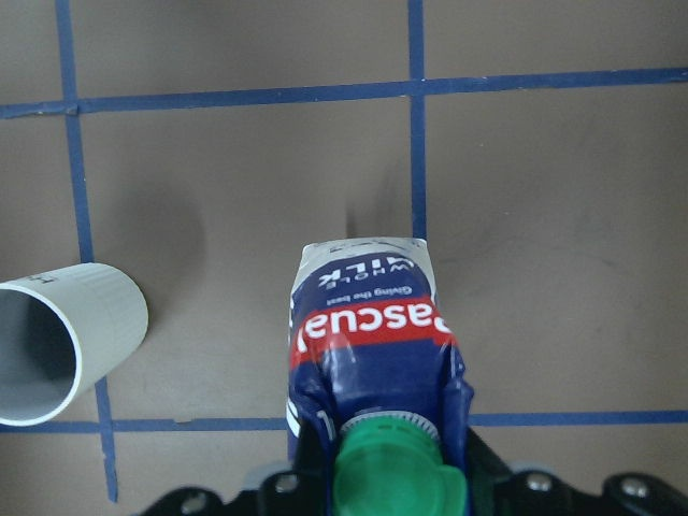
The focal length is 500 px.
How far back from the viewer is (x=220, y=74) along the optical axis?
34.2cm

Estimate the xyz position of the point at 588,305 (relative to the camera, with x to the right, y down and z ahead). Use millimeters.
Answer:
(169, 36, 352)

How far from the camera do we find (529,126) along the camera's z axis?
336mm

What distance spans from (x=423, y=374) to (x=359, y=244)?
0.307 feet

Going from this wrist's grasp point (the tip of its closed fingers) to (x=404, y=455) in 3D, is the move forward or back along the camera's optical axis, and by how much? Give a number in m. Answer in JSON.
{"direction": "back", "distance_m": 0.035}

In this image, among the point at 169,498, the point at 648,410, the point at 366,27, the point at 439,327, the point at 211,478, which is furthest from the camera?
the point at 211,478

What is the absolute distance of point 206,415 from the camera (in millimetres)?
380

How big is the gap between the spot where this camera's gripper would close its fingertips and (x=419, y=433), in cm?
3.3

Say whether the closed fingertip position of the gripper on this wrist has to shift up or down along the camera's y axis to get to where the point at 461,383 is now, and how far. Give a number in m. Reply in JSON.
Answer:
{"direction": "up", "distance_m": 0.024}

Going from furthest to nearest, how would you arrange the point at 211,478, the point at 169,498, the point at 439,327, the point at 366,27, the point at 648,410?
the point at 211,478 > the point at 648,410 > the point at 366,27 > the point at 439,327 > the point at 169,498

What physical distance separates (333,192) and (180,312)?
14.5 cm

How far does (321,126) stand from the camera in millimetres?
343

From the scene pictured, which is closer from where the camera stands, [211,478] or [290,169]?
[290,169]

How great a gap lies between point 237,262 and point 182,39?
159 millimetres

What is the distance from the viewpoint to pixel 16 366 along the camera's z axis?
0.330 m

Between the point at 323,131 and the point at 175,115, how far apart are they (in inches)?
4.10

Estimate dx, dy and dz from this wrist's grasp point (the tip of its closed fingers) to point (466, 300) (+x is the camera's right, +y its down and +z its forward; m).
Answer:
(0.072, -0.027, 0.197)

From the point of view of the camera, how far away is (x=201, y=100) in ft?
1.132

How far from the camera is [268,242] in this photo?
35.8 cm

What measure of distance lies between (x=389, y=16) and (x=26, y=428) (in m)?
0.414

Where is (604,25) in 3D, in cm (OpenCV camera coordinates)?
(16.7, -15.1, 32.5)

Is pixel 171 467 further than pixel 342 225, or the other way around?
pixel 171 467

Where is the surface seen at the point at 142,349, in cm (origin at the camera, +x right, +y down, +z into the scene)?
(-15.7, 7.2, 37.5)

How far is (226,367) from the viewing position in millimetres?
373

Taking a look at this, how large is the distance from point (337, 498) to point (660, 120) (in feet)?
1.087

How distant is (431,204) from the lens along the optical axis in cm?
34.8

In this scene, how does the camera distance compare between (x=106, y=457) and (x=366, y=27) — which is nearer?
(x=366, y=27)
